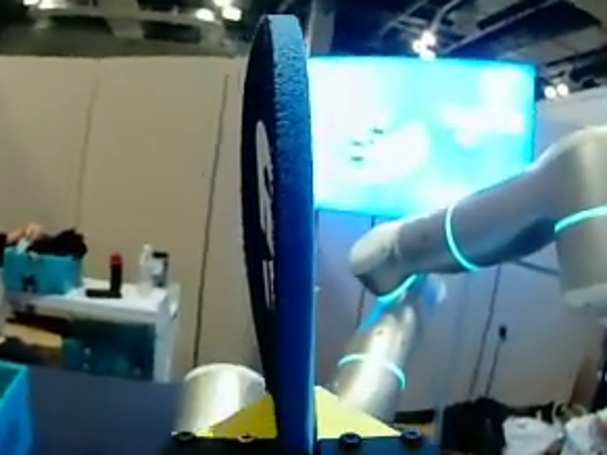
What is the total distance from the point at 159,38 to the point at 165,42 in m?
0.122

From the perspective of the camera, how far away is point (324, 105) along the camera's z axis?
5.824 feet

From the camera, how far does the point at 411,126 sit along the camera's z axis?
1618 millimetres

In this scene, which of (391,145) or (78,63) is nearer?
(391,145)

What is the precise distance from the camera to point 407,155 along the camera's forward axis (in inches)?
64.33

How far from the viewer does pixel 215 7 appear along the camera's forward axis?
5.644 meters

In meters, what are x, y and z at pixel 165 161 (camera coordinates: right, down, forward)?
(-0.696, -0.331, 2.143)

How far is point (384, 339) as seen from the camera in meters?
0.602

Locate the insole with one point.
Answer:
(280, 232)

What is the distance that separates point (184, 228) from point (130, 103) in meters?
0.738

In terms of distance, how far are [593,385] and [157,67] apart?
10.820 feet

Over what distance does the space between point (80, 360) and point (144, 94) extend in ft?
4.477

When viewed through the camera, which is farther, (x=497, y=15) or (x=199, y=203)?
(x=497, y=15)

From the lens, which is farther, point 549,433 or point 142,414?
point 549,433

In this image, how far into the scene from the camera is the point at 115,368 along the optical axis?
5.434ft

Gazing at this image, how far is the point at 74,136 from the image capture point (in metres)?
2.144

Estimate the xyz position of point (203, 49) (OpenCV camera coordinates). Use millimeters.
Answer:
(-1479, -2633, 6037)

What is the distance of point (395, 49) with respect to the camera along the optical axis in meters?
5.943
